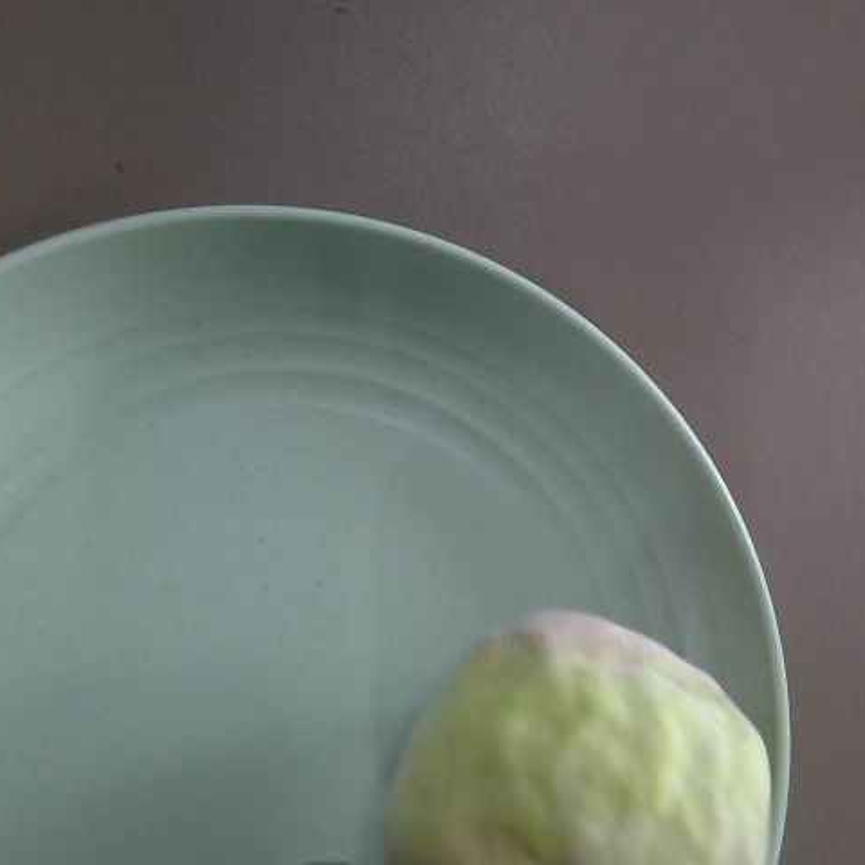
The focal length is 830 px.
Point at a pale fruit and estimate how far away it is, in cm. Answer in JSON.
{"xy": [573, 743], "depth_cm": 16.3}
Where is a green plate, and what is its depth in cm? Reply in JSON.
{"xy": [278, 451], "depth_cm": 19.9}
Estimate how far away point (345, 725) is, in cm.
19.5
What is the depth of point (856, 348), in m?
0.235
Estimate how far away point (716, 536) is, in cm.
19.3
